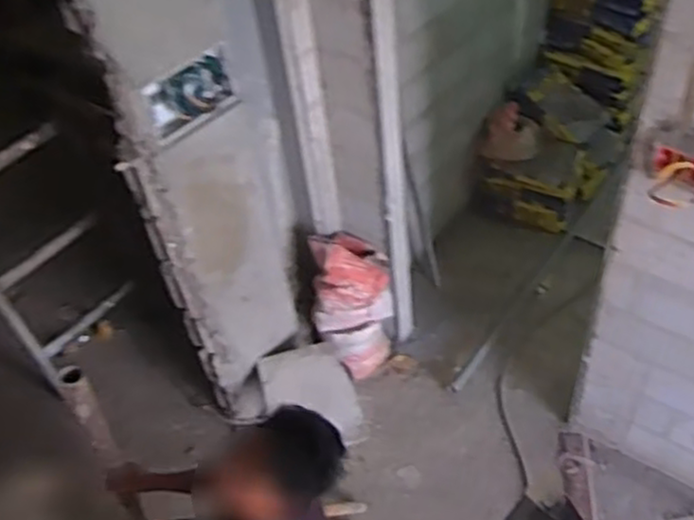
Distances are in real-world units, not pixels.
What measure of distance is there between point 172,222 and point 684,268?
178.8cm

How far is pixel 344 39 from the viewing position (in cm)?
286.7

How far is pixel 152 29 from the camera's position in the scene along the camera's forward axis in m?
2.422

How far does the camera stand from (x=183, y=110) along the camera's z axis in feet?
8.782

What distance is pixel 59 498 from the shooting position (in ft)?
6.147

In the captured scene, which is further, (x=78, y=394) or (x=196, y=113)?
(x=196, y=113)

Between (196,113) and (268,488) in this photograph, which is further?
(196,113)

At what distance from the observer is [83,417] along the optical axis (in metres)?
1.758

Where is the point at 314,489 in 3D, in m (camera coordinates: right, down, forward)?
(-0.069, 0.506, 1.602)

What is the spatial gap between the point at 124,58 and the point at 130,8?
14.4cm

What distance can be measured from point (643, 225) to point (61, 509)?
1.917 m

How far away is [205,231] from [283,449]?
150.4cm

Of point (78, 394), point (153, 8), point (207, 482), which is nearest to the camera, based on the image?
point (207, 482)

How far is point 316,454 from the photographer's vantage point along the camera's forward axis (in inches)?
63.06

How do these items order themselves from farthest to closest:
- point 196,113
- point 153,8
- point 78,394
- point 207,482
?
1. point 196,113
2. point 153,8
3. point 78,394
4. point 207,482

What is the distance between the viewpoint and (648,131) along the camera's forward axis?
2.242m

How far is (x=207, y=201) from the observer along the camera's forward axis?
9.509 feet

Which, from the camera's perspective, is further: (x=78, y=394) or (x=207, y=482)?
(x=78, y=394)

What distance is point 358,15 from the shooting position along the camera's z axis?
9.094 feet

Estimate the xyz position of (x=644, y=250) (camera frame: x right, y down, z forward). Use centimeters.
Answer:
(104.1, -3.6, 247.9)

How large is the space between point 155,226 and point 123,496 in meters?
1.072

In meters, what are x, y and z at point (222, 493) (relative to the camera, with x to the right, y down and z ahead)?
(-0.253, 0.485, 1.538)

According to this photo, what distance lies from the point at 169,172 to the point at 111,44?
471mm
